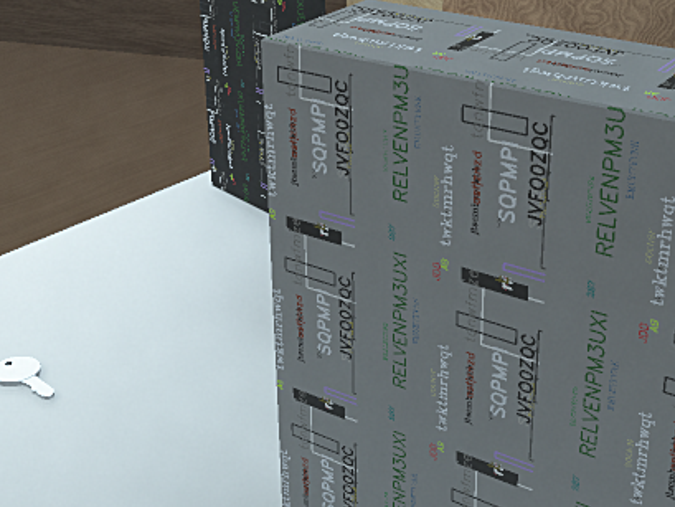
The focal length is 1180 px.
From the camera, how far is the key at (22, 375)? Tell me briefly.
Looks like 0.615m.
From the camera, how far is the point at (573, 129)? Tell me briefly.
Looks like 0.321m.
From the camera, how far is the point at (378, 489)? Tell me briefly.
Looks like 0.422m.
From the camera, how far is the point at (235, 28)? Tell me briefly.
Looks like 0.759m.
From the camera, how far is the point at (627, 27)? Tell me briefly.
Looks like 0.935m.
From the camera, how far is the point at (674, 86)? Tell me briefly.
Looks like 0.325m.
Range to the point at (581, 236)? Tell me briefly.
About 0.332m from the camera.
